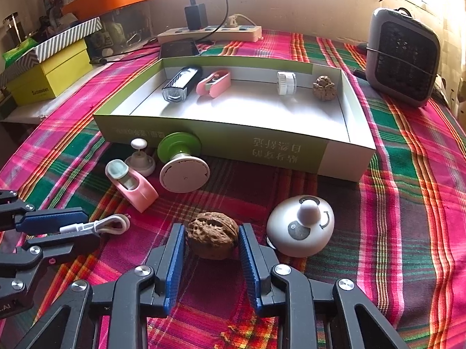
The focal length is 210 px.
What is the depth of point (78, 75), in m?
0.404
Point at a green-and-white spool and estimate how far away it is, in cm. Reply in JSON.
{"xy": [181, 165], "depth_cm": 13.3}
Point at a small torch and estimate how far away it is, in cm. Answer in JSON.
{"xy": [181, 84], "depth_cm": 22.1}
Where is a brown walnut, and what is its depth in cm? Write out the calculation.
Location: (212, 234)
Opposite edges: (186, 234), (237, 237)
Span in pixels = sqrt((237 - 186)^2 + (237 - 234)^2) = 51 px
Physical span: about 2.7 cm
Distance from the camera = focal length * physical span / span in pixels = 210 * 2.7 / 51 = 11.1 cm
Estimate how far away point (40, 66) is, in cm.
29.8
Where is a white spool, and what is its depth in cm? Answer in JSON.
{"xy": [286, 82], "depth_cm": 20.2}
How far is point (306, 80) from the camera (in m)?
0.221
